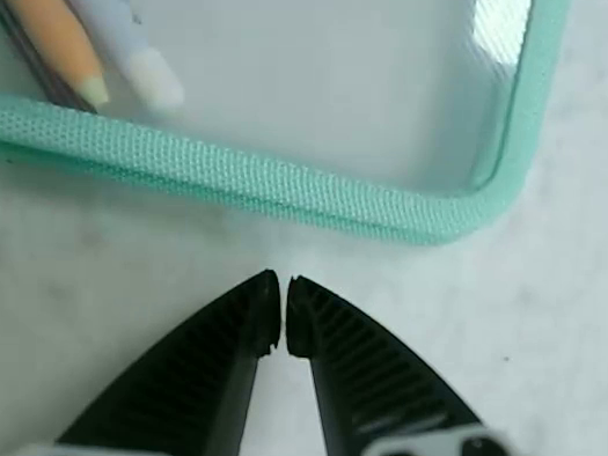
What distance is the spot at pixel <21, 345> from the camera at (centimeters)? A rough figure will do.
Close to 14 centimeters.
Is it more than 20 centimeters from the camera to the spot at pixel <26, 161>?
no
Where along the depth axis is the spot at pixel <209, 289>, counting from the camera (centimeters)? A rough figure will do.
15 centimeters, roughly.
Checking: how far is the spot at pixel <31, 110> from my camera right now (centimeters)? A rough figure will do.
The spot at pixel <31, 110> sits about 13 centimeters away.
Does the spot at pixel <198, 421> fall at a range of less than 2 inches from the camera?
no
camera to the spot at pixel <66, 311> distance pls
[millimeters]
Its depth is about 146 millimeters.
